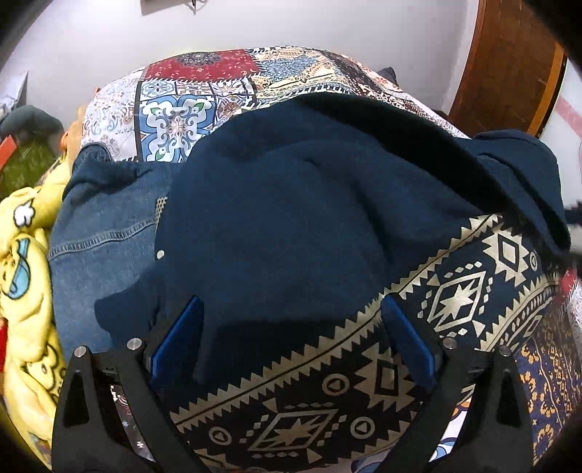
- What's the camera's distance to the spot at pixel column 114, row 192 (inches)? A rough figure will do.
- 9 inches
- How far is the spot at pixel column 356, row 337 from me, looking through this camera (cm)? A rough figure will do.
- 10 centimetres
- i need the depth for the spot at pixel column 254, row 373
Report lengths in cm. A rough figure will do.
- 10 centimetres
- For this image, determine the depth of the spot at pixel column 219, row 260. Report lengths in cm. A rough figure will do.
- 12 centimetres
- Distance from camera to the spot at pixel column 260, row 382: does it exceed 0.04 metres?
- Yes
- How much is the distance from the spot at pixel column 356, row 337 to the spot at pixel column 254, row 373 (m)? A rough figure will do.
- 0.06 metres
